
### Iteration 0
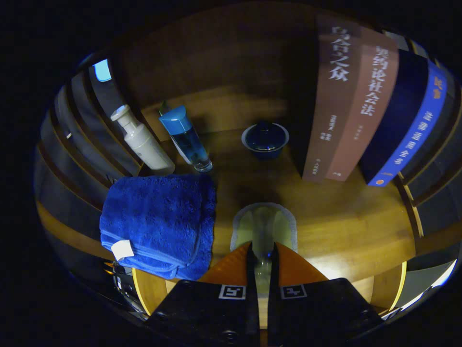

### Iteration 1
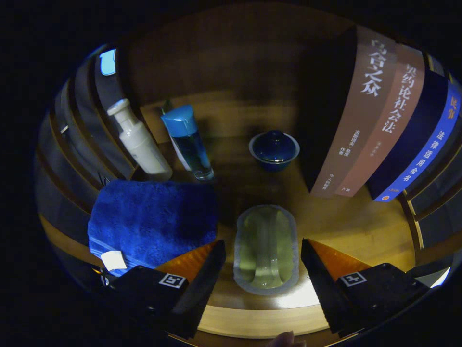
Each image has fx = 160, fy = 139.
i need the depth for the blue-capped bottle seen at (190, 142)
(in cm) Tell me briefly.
About 19.6 cm.
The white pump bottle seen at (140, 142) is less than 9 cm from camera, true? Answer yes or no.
no
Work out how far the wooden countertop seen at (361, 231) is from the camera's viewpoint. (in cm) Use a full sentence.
The camera is 15.2 cm from the wooden countertop seen at (361, 231).
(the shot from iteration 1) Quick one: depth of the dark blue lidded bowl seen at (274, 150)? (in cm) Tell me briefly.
21.7 cm, roughly.
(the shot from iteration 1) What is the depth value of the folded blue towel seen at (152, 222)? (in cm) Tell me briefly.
15.8 cm or so.
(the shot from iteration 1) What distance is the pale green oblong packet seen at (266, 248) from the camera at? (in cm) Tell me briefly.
Roughly 13.2 cm from the viewpoint.
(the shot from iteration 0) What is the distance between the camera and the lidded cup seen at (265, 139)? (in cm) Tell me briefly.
Looks like 23.3 cm.
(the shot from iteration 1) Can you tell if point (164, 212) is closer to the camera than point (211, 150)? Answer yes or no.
yes
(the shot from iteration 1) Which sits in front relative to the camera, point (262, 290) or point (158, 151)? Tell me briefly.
Should be point (262, 290).
